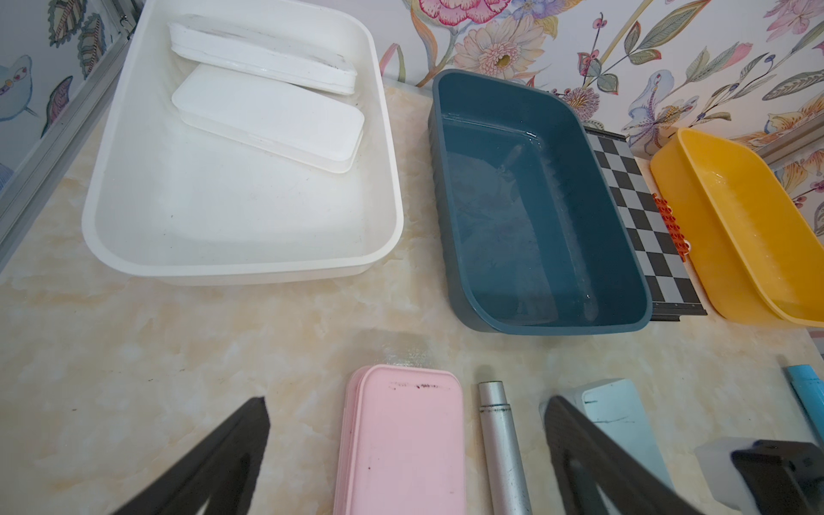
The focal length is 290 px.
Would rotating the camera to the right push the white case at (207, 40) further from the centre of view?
yes
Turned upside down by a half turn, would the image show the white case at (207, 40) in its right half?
yes
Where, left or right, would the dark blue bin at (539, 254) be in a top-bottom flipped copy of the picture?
right
